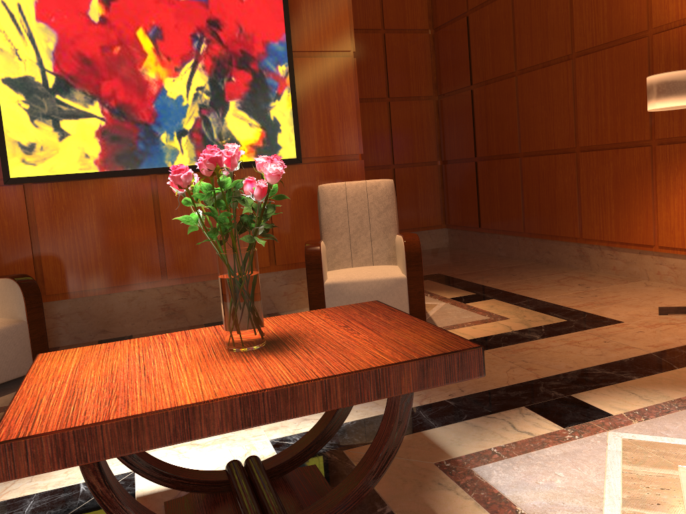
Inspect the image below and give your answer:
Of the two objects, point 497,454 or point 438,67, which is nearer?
point 497,454

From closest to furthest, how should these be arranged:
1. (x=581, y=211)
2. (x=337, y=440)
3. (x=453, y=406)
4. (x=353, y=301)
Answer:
(x=337, y=440), (x=453, y=406), (x=353, y=301), (x=581, y=211)

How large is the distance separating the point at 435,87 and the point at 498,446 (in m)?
5.82

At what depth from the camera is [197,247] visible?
4.32 meters

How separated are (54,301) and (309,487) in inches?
112

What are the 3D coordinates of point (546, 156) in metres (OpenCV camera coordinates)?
(1.90, -0.71, 5.55)

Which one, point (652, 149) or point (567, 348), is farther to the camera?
point (652, 149)

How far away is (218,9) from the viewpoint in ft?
13.8

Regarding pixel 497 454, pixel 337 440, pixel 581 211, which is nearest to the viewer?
pixel 497 454

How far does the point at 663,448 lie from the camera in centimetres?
203

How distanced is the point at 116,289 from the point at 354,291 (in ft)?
5.63

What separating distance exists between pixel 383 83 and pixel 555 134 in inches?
93.6

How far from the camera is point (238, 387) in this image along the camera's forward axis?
1408 mm

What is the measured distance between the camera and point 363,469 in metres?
1.67

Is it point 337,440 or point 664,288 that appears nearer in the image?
point 337,440

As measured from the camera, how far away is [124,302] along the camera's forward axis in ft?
13.8

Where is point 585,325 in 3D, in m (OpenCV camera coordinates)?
(1.45, 0.56, 3.57)

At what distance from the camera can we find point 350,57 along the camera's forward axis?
4.62m

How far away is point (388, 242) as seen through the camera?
4132 mm

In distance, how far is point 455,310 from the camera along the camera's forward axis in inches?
165

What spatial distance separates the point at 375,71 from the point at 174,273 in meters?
3.87

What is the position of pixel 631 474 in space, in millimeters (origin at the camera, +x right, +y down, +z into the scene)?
(912, 765, 1877)

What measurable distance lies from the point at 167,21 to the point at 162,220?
1377mm
